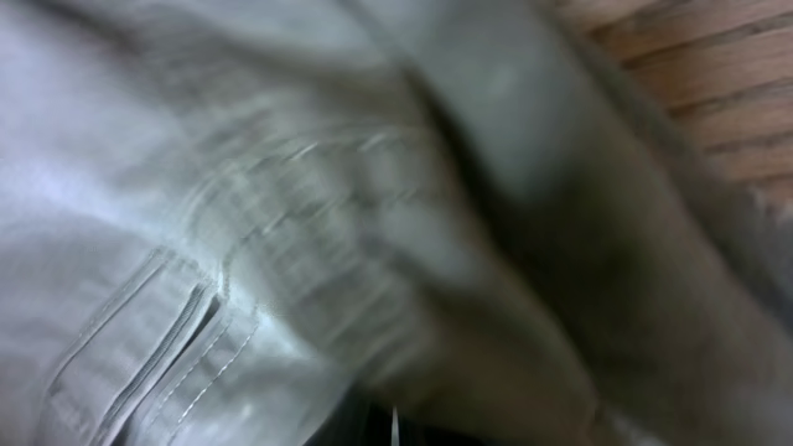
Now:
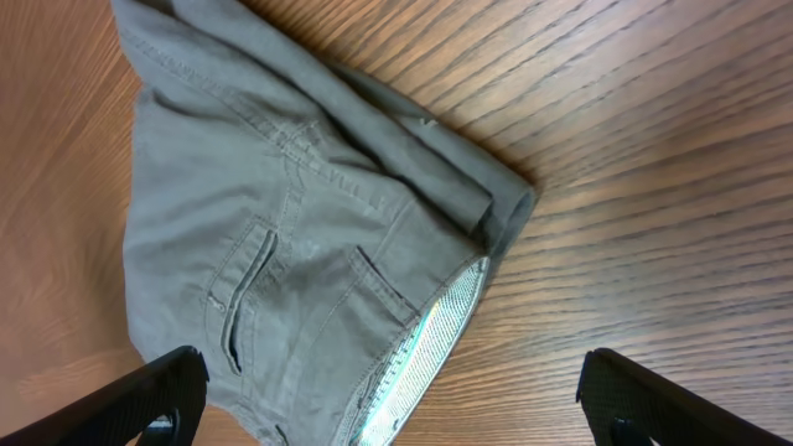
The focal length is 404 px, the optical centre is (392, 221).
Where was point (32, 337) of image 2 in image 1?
out of view
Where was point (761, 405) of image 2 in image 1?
out of view
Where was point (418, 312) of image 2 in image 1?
out of view
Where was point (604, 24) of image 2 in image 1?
out of view
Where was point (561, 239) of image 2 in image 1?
out of view
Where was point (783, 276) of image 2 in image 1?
out of view
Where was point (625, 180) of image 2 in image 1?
out of view
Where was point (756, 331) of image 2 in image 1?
out of view
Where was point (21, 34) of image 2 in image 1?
out of view
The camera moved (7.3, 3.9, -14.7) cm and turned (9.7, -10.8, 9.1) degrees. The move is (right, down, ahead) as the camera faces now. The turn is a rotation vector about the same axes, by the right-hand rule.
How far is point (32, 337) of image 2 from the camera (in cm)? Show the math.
Match in image 1: out of view, so can't triangulate
Estimated depth ≈ 63.4 cm
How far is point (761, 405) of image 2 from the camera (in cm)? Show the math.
Match in image 1: out of view, so can't triangulate
Estimated depth ≈ 17.7 cm
